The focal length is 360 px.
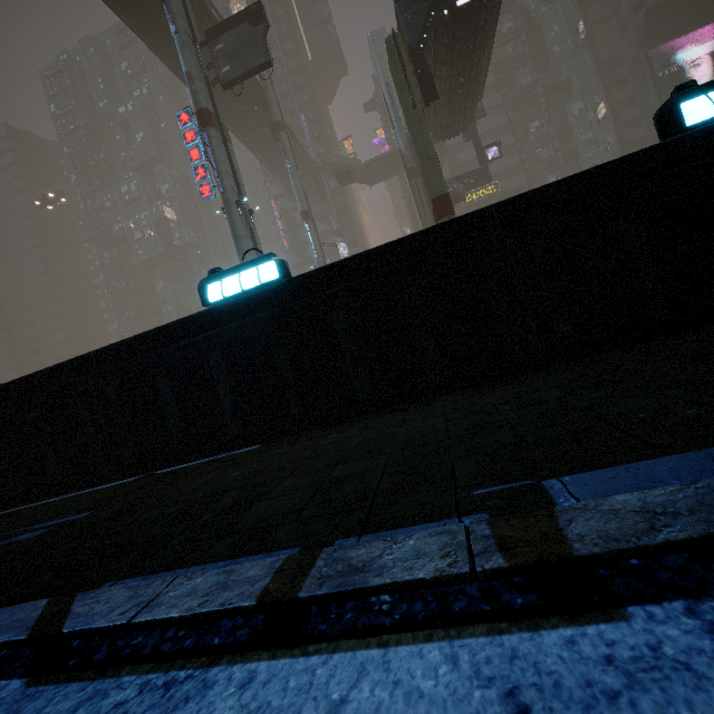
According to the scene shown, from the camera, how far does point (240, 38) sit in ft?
65.6

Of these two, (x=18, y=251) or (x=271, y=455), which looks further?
(x=18, y=251)

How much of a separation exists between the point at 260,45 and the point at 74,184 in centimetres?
7573

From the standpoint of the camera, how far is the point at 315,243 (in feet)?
112

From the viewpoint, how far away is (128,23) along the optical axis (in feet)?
87.9

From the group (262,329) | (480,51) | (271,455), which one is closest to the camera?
(271,455)

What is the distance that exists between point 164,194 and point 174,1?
171 ft

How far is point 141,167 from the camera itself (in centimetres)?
6825

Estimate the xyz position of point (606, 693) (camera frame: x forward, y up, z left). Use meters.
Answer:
(0.63, -0.60, -0.44)

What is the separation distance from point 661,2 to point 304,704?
7377cm

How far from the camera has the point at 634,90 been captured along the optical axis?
5103 centimetres

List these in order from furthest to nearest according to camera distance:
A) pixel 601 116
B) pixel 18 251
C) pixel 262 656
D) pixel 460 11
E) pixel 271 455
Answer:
pixel 18 251 > pixel 601 116 > pixel 460 11 > pixel 271 455 > pixel 262 656

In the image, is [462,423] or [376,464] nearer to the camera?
[376,464]

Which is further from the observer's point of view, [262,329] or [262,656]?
[262,329]

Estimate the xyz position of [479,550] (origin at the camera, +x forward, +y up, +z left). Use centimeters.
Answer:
(111, -60, -38)

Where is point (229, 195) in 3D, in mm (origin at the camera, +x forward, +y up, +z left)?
(19125, 8636, 6843)

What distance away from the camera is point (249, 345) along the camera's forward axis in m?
4.72

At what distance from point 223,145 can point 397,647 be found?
23956 mm

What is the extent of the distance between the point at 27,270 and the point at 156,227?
114ft

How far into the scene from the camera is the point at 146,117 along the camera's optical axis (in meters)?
67.3

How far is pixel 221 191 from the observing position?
62.1 ft

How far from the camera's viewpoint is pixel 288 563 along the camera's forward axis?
1371 mm

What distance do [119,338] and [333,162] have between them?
178ft
